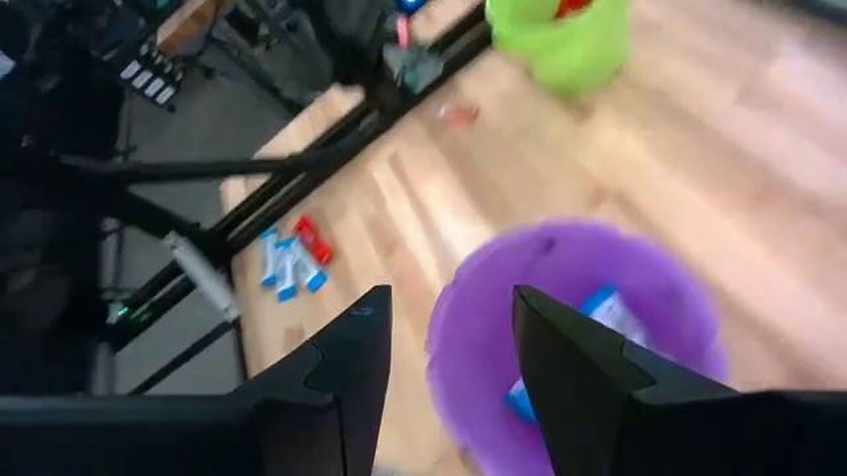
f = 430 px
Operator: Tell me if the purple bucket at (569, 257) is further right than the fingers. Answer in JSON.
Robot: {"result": true}
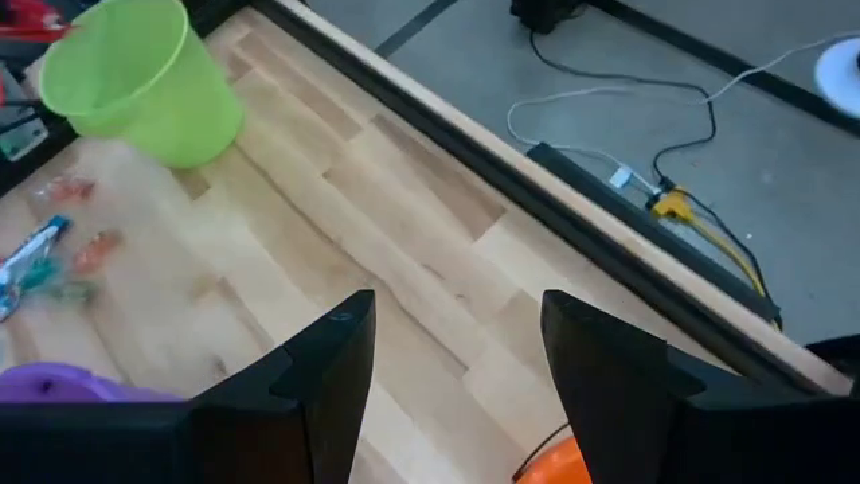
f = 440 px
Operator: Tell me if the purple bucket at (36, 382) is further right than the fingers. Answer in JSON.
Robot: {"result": false}
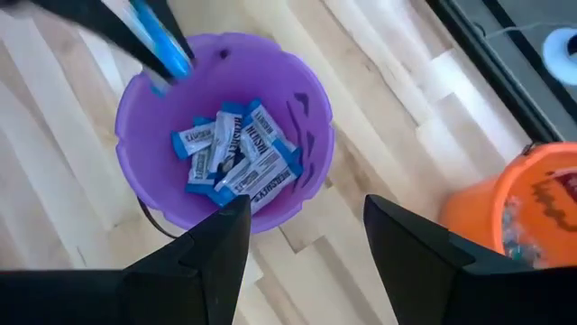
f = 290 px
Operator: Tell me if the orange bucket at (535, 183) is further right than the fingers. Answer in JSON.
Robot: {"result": true}
